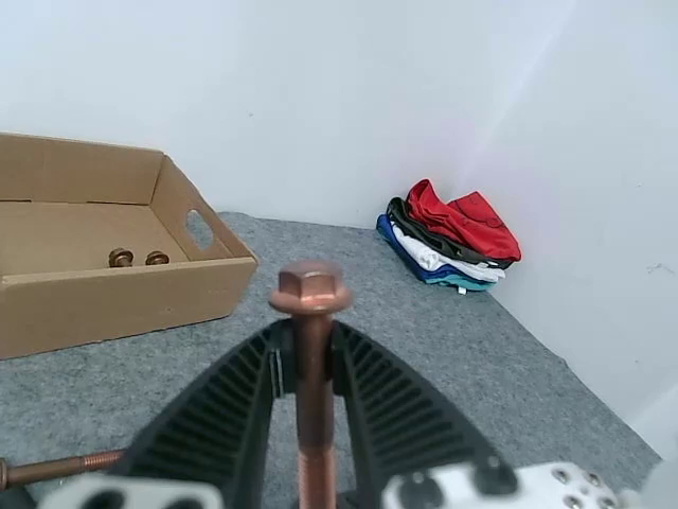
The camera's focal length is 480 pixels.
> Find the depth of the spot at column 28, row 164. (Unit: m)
~0.430 meters
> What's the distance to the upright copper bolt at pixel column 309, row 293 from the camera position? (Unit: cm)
~11.7 centimeters
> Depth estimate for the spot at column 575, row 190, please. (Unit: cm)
~67.7 centimeters
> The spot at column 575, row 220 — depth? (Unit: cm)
~67.7 centimeters
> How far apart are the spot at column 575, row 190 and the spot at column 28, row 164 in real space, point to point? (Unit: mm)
~662 millimeters
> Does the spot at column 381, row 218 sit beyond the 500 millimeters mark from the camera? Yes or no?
yes
